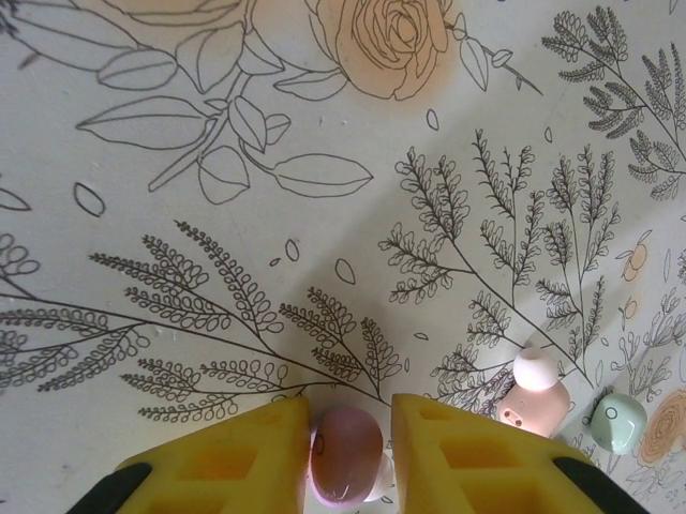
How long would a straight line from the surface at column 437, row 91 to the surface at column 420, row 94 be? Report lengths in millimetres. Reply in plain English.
Taking depth into account, the surface at column 437, row 91 and the surface at column 420, row 94 are 5 millimetres apart.
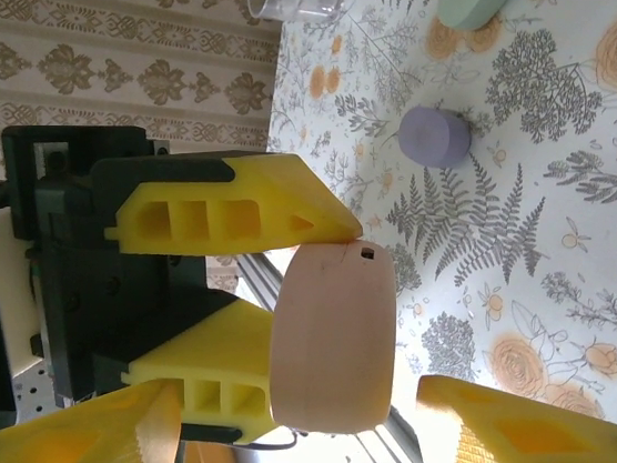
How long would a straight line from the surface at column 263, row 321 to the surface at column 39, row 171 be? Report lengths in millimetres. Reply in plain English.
Taking depth into account, the surface at column 263, row 321 and the surface at column 39, row 171 are 85 millimetres apart.
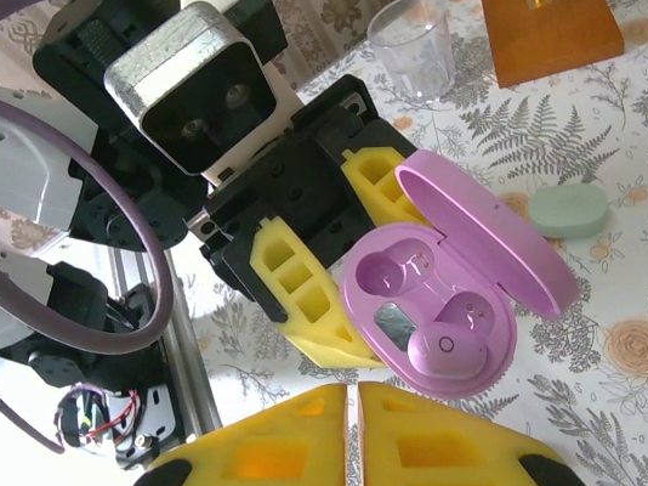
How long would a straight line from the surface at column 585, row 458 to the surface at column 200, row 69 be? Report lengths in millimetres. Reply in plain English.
Taking depth into account, the surface at column 585, row 458 and the surface at column 200, row 69 are 322 millimetres apart.
